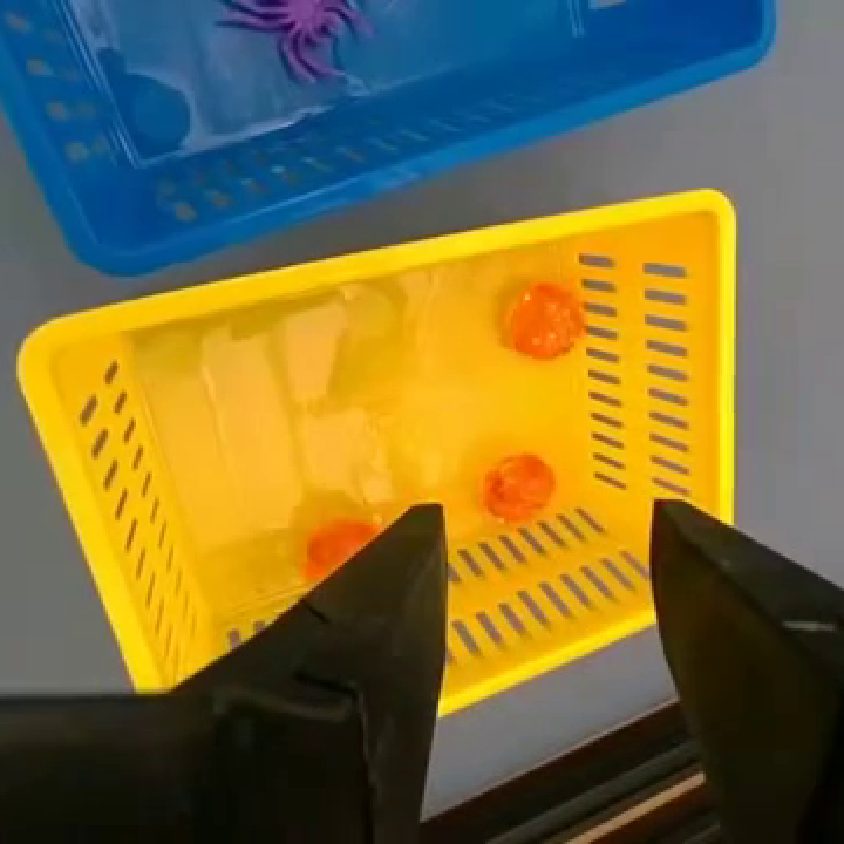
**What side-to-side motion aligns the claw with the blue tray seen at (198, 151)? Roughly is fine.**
left 7 centimetres

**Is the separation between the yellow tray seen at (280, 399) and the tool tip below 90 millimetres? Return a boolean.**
false

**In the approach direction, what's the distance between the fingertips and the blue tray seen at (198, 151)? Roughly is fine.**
9 centimetres

